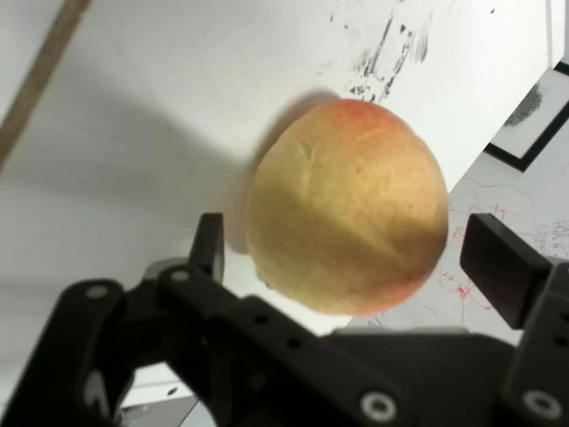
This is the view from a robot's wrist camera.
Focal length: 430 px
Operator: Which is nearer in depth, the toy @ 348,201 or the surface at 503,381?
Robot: surface at 503,381
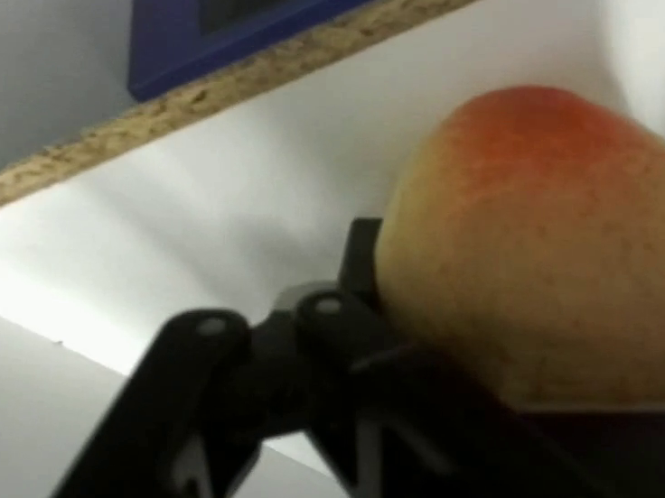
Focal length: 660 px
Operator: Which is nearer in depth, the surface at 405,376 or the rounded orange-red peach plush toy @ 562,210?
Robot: surface at 405,376
